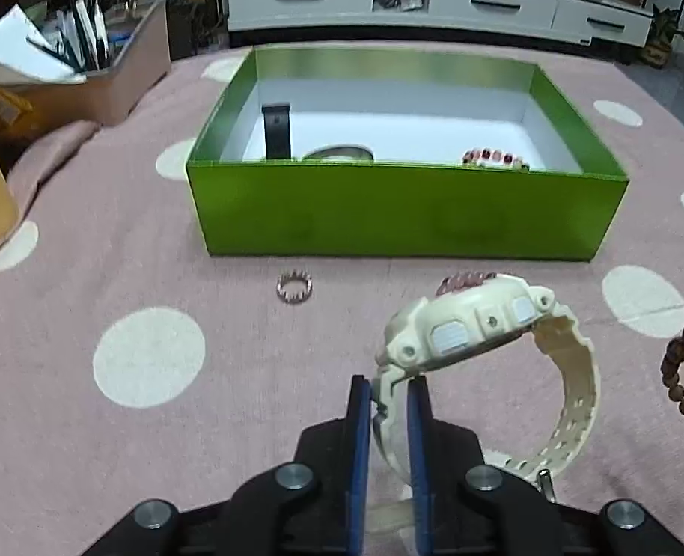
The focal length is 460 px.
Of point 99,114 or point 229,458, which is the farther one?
point 99,114

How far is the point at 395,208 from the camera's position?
272mm

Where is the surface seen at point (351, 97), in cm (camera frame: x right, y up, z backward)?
(0.7, 17.5, -42.4)

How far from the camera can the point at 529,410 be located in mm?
225

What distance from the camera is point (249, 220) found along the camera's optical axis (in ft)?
0.92

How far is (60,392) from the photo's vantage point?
9.04 inches

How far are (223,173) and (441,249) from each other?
5.75 inches

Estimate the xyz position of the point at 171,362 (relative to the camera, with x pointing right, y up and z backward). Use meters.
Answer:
(-0.098, -0.048, -0.248)

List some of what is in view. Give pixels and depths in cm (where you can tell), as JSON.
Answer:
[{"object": "small silver ring", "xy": [295, 288]}, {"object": "pink bead bracelet", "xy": [465, 279]}, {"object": "pen tray", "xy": [93, 81], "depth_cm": 39.6}, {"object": "cream watch", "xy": [476, 328], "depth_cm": 10.3}, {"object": "green box", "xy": [401, 208], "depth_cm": 27.1}]

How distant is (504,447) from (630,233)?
227 mm

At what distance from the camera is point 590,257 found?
0.975 ft

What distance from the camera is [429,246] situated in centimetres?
29.4

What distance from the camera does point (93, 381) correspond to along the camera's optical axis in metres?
0.24

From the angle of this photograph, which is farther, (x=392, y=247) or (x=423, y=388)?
(x=392, y=247)

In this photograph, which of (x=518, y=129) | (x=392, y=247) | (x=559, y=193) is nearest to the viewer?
(x=559, y=193)

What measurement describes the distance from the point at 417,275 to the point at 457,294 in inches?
7.38

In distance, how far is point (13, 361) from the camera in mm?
241

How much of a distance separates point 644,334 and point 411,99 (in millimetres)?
302
